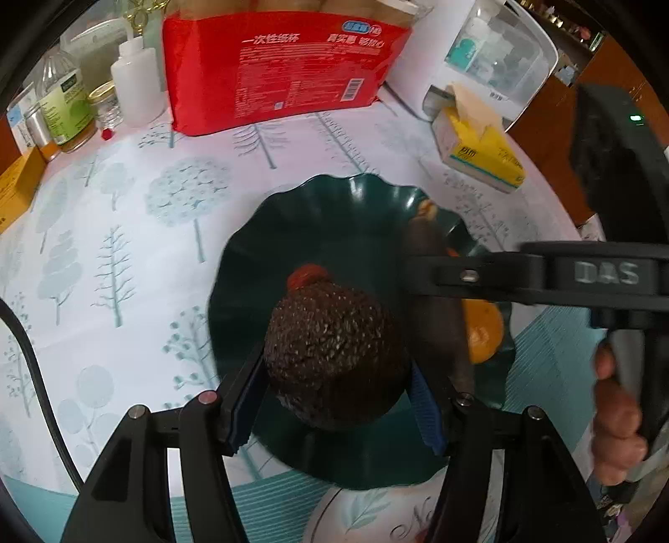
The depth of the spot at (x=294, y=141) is 9.6 in.
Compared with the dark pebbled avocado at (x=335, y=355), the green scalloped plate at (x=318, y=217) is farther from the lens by 4.4 in.
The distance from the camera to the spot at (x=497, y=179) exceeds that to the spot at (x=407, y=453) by 6.0 in.
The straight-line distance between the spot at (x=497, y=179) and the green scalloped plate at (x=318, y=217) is 11.2 in.
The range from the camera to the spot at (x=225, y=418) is 2.6 in.
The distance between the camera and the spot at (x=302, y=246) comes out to 7.4 in.
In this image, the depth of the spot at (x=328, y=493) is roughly 5.2 in.
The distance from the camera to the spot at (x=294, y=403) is 3.3 in.
